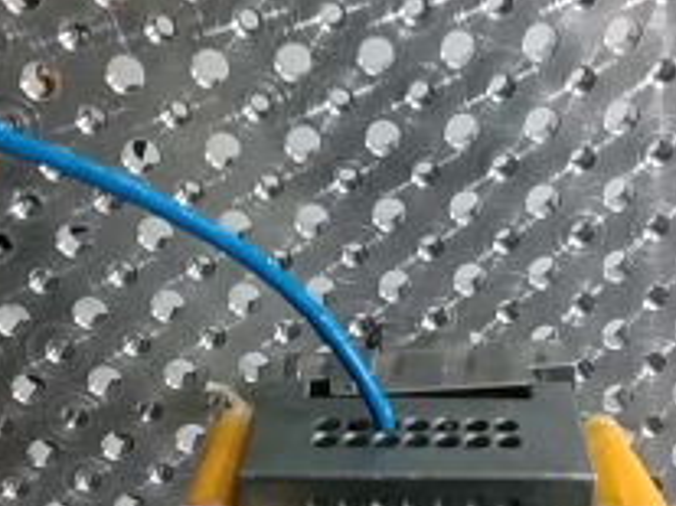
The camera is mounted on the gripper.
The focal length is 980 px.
Query: Give me the depth of the spot at x=507, y=288.
Result: 25.9 centimeters.
Query: Depth to the spot at x=612, y=266, please.
Result: 25.9 centimeters.
Query: camera to the spot at x=605, y=122 distance pls
Result: 24.5 centimeters.
Query: Find the distance between the spot at x=226, y=393 and the spot at x=612, y=266.
Result: 11.0 centimeters.
Query: Distance of the spot at x=429, y=422 from the lens?
Result: 12.1 centimeters.
Query: What is the depth value of the spot at x=226, y=393?
Result: 27.0 centimeters.
